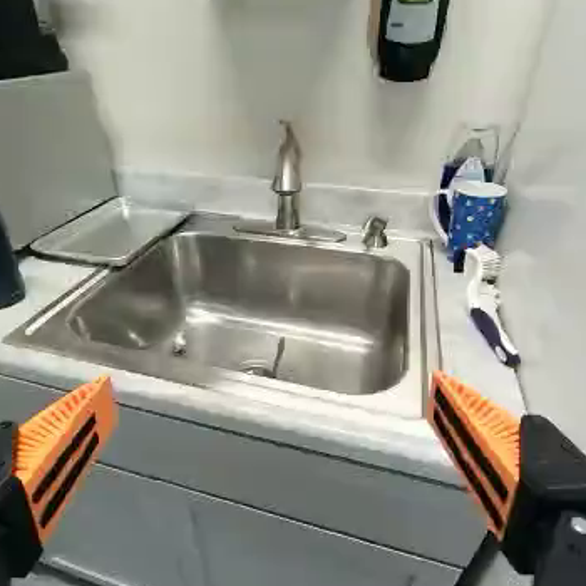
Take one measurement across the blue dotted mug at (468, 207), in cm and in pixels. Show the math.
Real span ≈ 12.2 cm
Endpoints: (468, 181), (468, 248)
Span in the image = 248 - 181 = 67 px
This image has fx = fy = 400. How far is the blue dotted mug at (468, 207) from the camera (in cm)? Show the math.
Depth = focal length · real span / span in the image = 400 · 12.2 / 67 = 72.8 cm
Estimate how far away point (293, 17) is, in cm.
78.9
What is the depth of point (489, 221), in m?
0.71
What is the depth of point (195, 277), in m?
0.96
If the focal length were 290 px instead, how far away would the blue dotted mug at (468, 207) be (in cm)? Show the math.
Depth = focal length · real span / span in the image = 290 · 12.2 / 67 = 52.8 cm
